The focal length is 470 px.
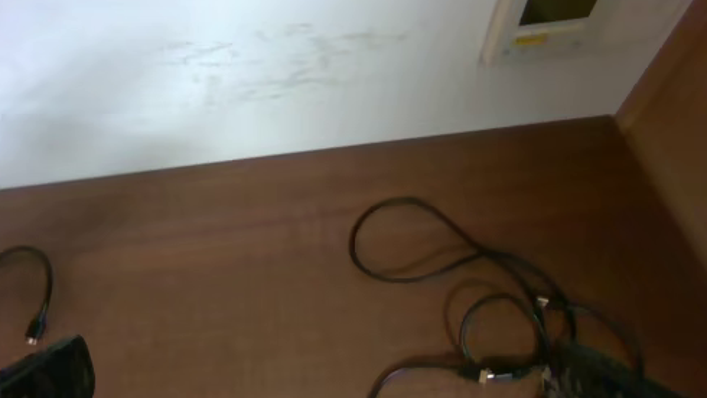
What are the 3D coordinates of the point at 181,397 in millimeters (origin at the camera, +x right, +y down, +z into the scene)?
(-183, 210, 487)

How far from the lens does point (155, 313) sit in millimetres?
532

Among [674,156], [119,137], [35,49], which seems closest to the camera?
[35,49]

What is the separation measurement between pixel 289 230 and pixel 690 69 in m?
0.526

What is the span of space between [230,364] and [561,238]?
1.394 feet

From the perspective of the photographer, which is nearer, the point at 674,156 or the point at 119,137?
the point at 119,137

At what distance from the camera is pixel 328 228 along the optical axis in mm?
597

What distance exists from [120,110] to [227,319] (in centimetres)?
27.6

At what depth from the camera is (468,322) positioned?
54.0cm

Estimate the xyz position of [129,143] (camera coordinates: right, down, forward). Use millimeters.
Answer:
(-290, -72, 583)

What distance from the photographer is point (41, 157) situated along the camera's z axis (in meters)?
0.577

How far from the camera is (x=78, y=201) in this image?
0.606 meters

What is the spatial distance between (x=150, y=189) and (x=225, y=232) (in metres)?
0.129

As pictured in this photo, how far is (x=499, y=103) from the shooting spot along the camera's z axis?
2.113 feet

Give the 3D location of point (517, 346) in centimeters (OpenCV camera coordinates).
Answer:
(17.8, 16.2, 52.8)

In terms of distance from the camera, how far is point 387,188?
63.2cm

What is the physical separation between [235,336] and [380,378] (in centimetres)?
16.5

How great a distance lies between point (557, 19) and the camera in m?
0.515

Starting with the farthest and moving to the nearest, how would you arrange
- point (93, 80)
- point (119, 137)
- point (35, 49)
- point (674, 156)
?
1. point (674, 156)
2. point (119, 137)
3. point (93, 80)
4. point (35, 49)

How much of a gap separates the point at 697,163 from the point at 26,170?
854 mm

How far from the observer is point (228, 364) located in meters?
0.506

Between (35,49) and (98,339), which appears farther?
(98,339)
